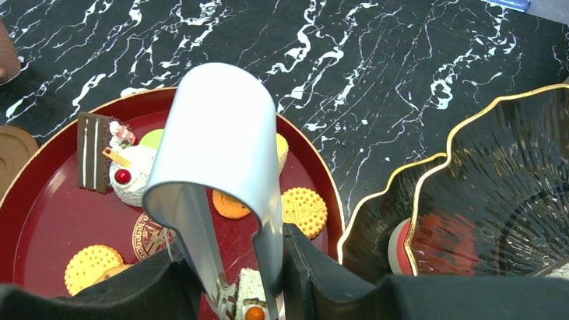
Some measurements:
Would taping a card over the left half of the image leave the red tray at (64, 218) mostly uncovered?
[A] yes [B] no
B
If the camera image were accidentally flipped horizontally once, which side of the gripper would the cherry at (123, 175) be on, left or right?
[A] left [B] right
B
